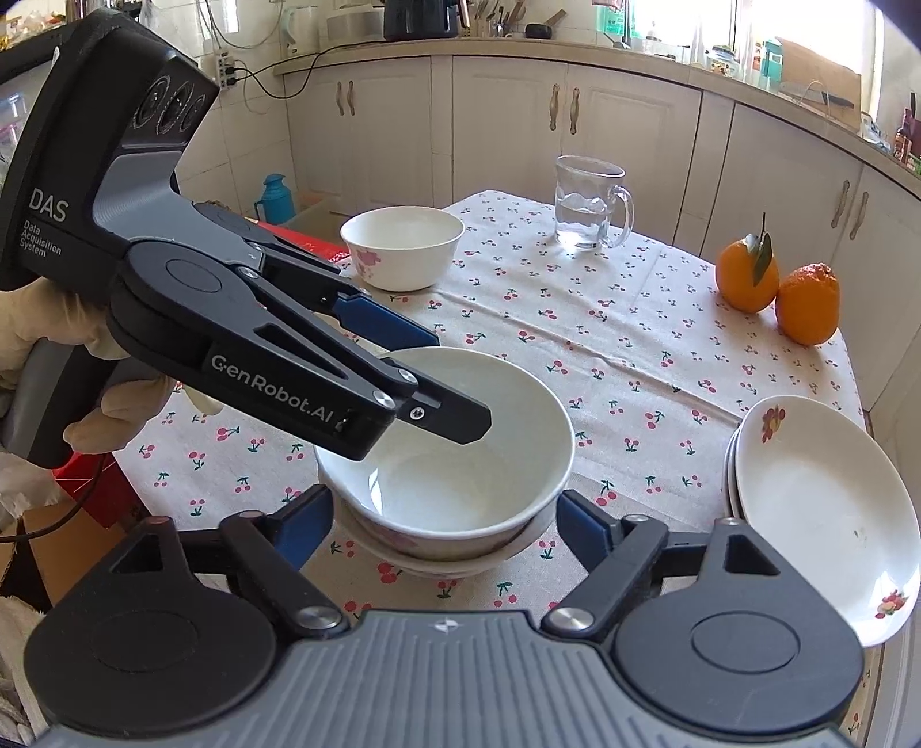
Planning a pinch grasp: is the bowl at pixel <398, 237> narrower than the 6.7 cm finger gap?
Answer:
no
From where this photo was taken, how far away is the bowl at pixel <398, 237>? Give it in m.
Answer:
around 0.405 m
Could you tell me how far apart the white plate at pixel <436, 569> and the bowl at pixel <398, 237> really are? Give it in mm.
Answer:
around 347 mm
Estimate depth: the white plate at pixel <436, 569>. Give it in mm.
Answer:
around 136 mm
